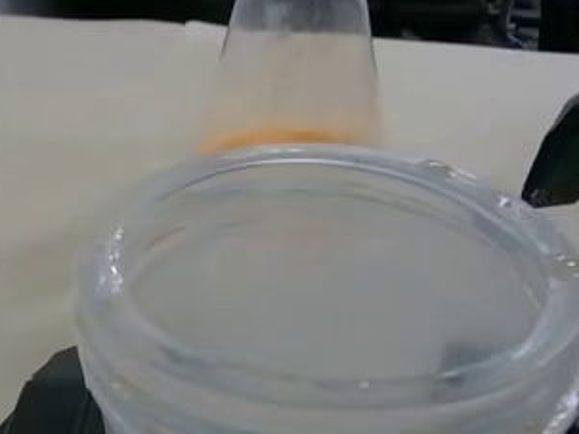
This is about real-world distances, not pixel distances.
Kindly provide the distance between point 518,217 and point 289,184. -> 26 mm or so.
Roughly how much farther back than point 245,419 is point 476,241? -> Depth difference is 24 mm.
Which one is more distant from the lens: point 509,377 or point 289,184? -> I think point 289,184.
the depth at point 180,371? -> Looks like 61 mm.
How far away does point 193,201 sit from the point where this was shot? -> About 87 mm from the camera.
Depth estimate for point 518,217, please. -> 83 mm, roughly.
